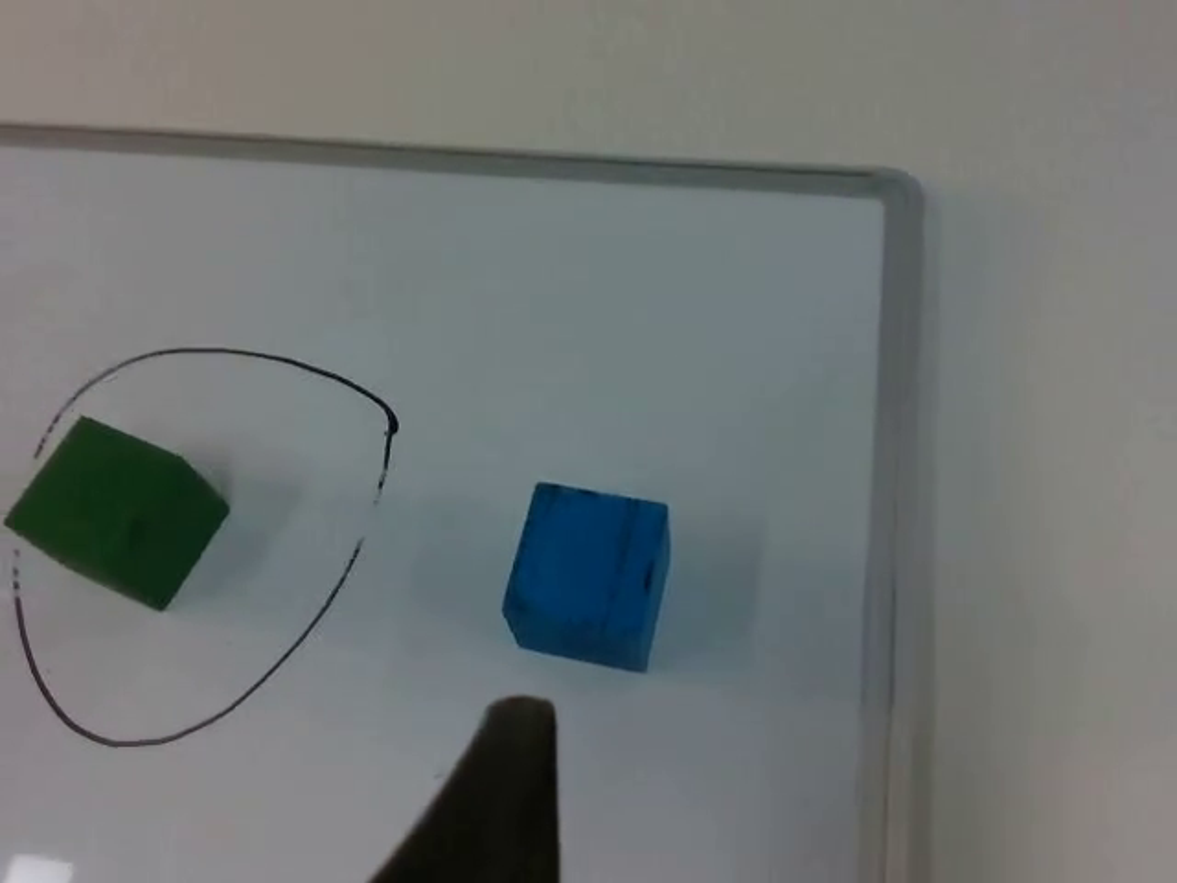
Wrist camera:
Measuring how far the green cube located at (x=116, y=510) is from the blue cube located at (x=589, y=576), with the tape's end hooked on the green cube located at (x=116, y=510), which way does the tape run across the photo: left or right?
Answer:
Right.
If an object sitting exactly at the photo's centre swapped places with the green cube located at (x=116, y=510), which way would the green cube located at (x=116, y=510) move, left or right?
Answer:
Right.
